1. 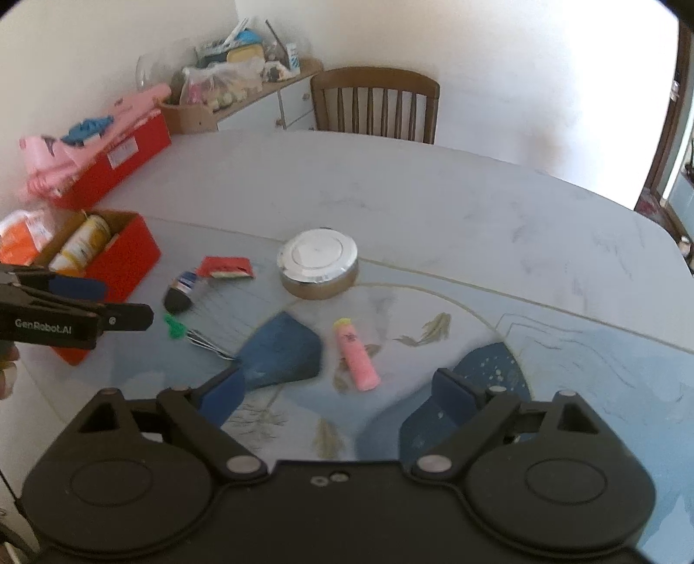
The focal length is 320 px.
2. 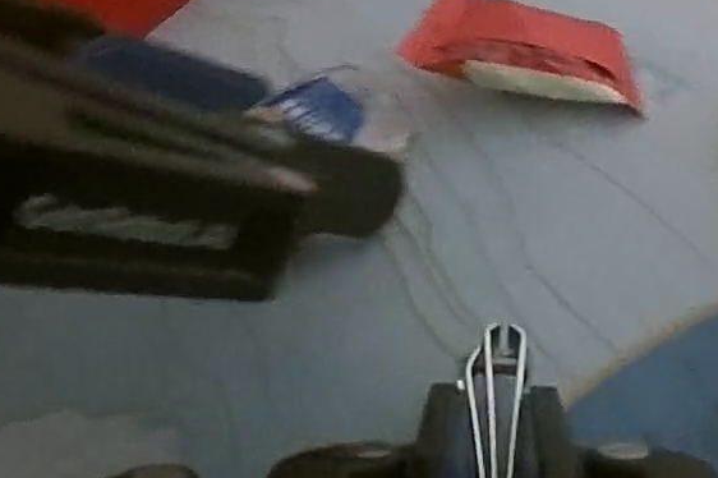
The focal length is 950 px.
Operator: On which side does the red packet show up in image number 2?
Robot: right
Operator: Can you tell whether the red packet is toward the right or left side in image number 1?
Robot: left
